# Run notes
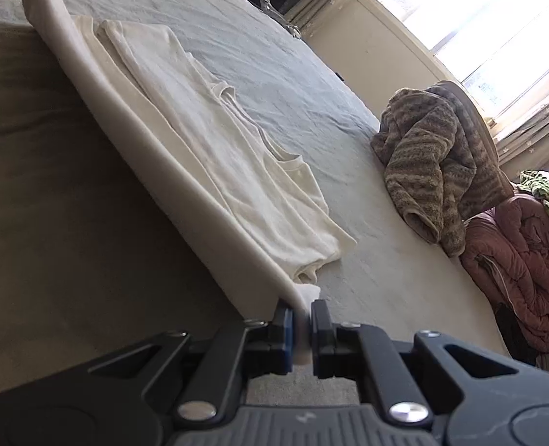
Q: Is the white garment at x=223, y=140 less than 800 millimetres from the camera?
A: Yes.
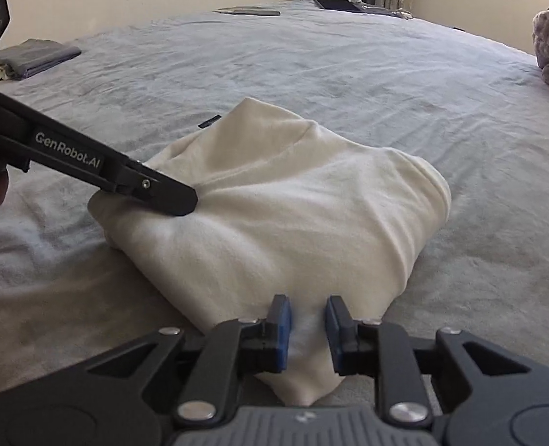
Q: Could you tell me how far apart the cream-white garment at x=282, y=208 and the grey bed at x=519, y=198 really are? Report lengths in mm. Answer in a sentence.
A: I'd say 246 millimetres.
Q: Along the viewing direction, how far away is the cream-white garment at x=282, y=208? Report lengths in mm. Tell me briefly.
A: Estimated at 180 millimetres.
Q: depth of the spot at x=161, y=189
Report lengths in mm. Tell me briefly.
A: 171 millimetres from the camera.
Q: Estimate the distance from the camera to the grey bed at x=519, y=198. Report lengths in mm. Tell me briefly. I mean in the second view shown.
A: Depth: 281 millimetres.
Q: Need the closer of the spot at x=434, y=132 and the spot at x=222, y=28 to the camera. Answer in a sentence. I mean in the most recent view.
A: The spot at x=434, y=132 is in front.
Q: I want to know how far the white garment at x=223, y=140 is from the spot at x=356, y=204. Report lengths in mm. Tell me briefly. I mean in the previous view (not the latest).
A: roughly 266 millimetres
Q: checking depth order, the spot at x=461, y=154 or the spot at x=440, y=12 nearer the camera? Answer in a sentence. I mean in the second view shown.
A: The spot at x=461, y=154 is nearer the lens.
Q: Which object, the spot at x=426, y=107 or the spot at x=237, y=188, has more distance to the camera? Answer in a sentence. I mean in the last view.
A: The more distant is the spot at x=426, y=107.
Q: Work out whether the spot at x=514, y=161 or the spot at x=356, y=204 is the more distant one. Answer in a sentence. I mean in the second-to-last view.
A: It's the spot at x=514, y=161.
